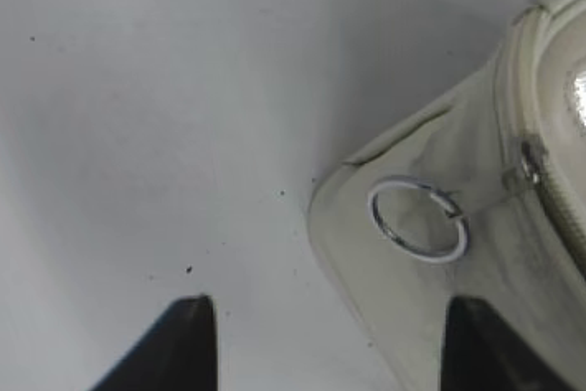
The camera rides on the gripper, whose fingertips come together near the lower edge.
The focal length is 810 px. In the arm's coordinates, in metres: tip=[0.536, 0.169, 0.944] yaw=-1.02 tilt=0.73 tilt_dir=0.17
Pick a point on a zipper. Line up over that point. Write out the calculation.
Zipper: pixel (560, 236)
Where the gripper would land: (158, 380)
Error right in the image ≈ 0.070 m
Error up in the image ≈ 0.032 m
Image right, in the arm's axes = (cos(yaw), sin(yaw)) = (cos(-1.02), sin(-1.02)) = (0.523, -0.852)
Image up, in the arm's axes = (-sin(yaw), cos(yaw)) = (0.852, 0.523)
Move = error right * image right + error up * image up = 0.070 * (0.523, -0.852) + 0.032 * (0.852, 0.523) = (0.064, -0.043) m
Goal = tip + move = (0.536, 0.169) + (0.064, -0.043) = (0.600, 0.126) m
Distance to move = sqrt(0.064^2 + (-0.043)^2) = 0.077 m
Lined up to begin with (within 0.02 m)? 0.077 >= 0.02, so no
